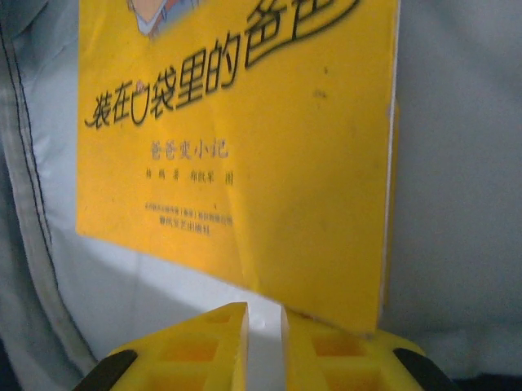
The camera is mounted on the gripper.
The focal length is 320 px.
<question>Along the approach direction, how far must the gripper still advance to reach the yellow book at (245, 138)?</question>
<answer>19 mm</answer>
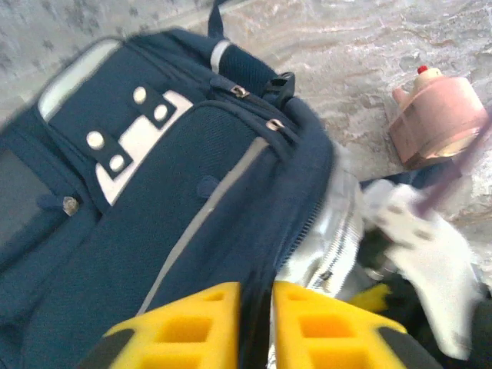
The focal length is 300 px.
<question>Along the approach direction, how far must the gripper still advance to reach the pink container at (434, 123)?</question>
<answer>212 mm</answer>
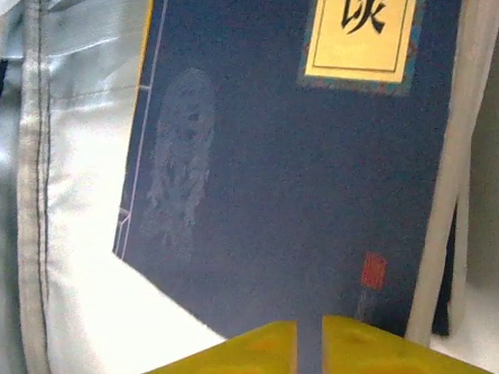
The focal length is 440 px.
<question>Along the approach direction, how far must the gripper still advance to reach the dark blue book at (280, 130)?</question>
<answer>30 mm</answer>
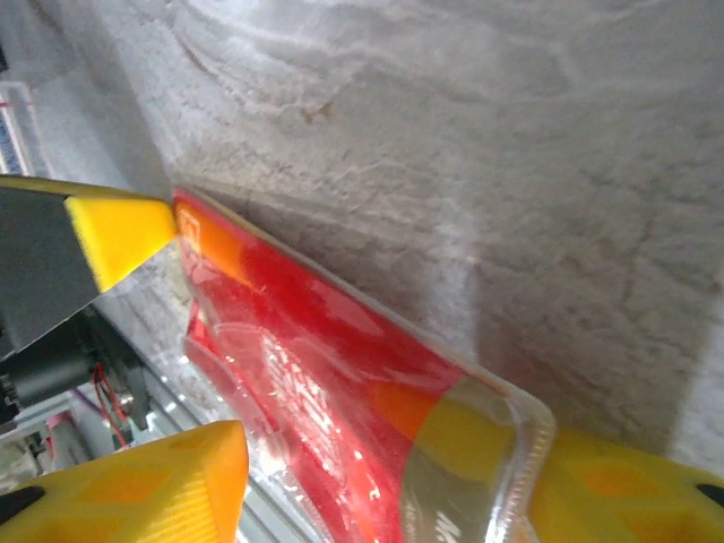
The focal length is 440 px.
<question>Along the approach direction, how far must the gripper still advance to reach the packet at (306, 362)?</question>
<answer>20 mm</answer>
